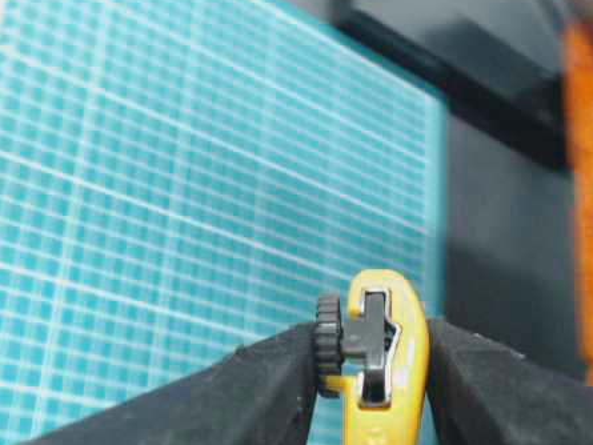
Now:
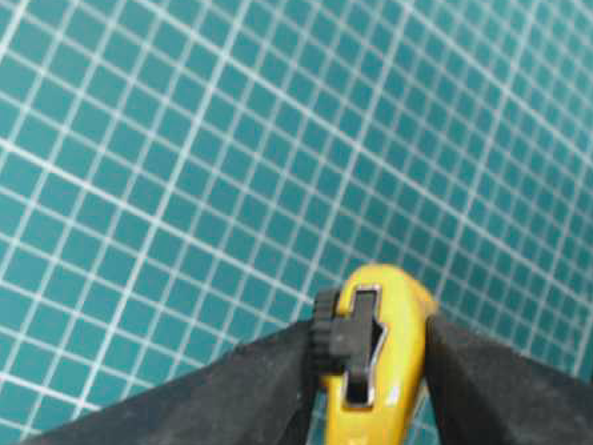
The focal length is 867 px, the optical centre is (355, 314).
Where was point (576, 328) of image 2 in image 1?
hidden
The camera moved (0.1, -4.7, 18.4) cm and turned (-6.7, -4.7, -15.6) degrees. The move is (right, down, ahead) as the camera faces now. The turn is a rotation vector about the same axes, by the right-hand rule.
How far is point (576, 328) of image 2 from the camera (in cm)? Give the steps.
In image 1: hidden, so can't triangulate
Depth by eye ≈ 32.3 cm
